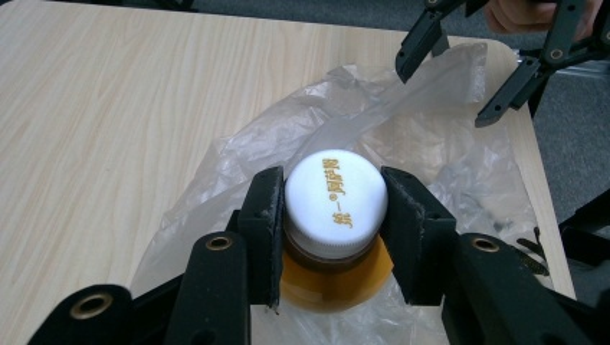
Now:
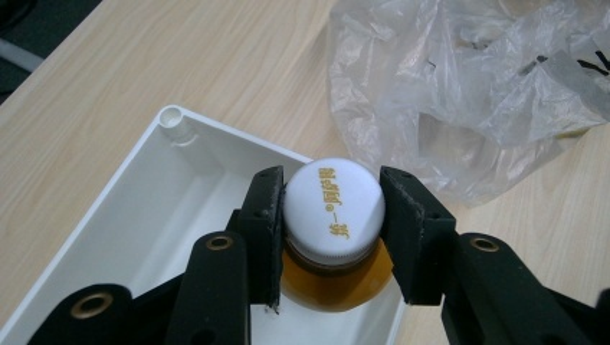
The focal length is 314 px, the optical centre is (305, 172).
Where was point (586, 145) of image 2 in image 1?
hidden
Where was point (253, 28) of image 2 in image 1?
[51, 263]
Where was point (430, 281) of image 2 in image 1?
on the gripper
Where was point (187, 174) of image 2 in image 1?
out of view
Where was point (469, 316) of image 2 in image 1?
on the gripper
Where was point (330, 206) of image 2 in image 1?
moved
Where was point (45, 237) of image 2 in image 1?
out of view
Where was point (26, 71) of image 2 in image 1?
out of view
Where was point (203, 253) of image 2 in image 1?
on the gripper
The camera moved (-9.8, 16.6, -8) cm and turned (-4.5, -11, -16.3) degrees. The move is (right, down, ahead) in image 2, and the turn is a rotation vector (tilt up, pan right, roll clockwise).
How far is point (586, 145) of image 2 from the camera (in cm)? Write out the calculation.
Match in image 1: hidden, so can't triangulate
Depth by eye ≈ 28.2 cm
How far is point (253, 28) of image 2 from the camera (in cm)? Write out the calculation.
Match in image 1: (51, 263)
Lens distortion: small
Without the rotation = (51, 263) rotated by (4.5, 11, 16.3) degrees = (130, 171)
Parallax in y = 171 − 28 = 143 px
Pixels from centre = 171 − 172 = -1 px
Depth = (focal length × move down − pixels from centre × move ahead) ÷ parallax = (314 × 16.6 − (-1) × (-8)) ÷ 143 = (5212.4 − 8) ÷ 143 = 5204.4 ÷ 143 = 36.4 cm
